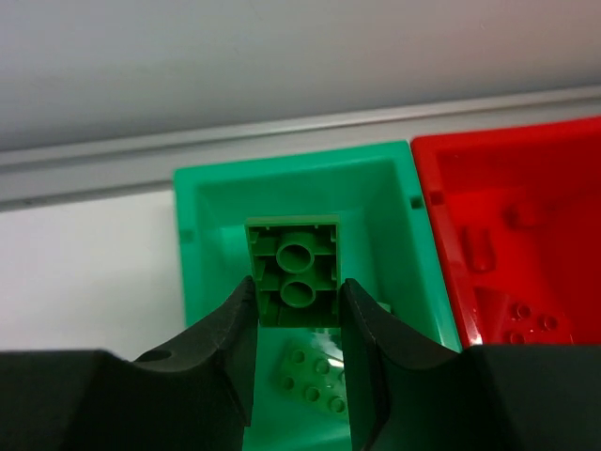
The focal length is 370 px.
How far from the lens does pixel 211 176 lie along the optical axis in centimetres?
18.2

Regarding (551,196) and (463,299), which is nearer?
(463,299)

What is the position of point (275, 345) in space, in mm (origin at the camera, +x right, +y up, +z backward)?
(-19, -74, -232)

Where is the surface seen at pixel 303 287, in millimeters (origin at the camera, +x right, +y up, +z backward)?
(-1, -22, -137)

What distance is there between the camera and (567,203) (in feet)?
0.777

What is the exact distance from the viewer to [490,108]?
310 mm

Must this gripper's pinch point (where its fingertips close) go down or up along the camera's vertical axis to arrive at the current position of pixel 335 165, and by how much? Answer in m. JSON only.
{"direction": "up", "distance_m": 0.055}

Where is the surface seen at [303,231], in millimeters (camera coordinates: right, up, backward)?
(0, -1, -128)

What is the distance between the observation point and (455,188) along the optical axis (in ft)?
0.825

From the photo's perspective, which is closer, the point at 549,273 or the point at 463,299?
the point at 463,299

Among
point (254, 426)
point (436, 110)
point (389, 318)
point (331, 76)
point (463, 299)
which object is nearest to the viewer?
point (389, 318)

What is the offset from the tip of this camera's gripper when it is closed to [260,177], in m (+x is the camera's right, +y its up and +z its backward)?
(-0.020, 0.049, -0.036)

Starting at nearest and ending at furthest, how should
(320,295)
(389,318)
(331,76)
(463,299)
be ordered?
1. (389,318)
2. (320,295)
3. (463,299)
4. (331,76)

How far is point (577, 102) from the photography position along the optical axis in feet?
1.040

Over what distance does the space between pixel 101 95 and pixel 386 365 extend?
26.9cm

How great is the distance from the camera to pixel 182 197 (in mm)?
178

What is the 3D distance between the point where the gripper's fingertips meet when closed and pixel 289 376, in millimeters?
95

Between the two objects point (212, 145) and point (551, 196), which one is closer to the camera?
point (551, 196)

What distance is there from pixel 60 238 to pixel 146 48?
0.138 meters

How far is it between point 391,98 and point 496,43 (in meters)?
0.084

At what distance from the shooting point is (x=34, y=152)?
28.4cm

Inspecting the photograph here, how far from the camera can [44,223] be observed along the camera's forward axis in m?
0.250

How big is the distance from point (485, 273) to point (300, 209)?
0.133m

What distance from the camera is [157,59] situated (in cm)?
23.5

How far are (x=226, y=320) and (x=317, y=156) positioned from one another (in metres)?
0.114

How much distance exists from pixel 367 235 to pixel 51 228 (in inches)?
8.50

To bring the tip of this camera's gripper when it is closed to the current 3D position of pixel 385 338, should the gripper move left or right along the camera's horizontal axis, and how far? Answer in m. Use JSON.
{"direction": "right", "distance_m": 0.021}
